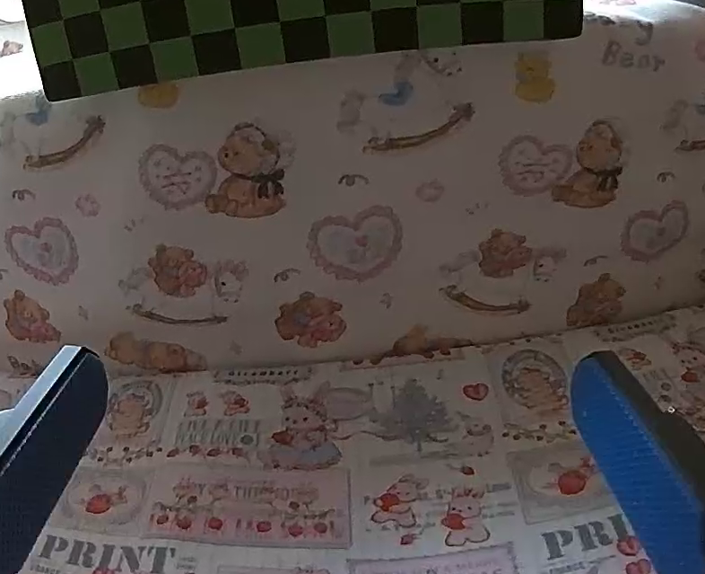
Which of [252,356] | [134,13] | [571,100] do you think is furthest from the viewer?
[252,356]

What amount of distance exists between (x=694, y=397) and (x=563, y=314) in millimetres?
74

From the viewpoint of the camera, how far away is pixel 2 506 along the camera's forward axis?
6.7 cm

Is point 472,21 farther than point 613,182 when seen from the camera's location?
No

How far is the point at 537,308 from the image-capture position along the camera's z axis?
0.781 ft

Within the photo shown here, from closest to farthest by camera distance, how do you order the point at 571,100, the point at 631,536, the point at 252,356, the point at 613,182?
1. the point at 631,536
2. the point at 571,100
3. the point at 613,182
4. the point at 252,356

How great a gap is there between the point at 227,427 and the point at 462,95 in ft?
0.511

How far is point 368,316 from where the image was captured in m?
0.234

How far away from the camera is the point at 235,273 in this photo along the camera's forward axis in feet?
0.707

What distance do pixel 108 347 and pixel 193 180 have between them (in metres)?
0.098

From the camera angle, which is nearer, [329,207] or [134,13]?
[134,13]

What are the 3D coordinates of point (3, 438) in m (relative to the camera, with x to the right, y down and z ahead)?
(-0.056, 0.027, 0.075)

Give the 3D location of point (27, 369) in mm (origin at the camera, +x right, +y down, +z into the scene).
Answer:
(-163, 48, 244)

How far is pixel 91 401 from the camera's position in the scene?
10.0 cm

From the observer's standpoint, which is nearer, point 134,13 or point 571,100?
point 134,13

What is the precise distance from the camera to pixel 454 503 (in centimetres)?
18.3

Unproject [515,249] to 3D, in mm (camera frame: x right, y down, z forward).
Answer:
(67, -14, 218)

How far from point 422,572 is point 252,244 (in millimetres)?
134

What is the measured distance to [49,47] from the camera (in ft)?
0.451

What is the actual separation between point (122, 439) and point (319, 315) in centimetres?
10.0

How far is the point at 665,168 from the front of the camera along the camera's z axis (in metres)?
0.199

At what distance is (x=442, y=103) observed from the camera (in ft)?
0.588

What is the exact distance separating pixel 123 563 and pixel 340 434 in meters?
0.097
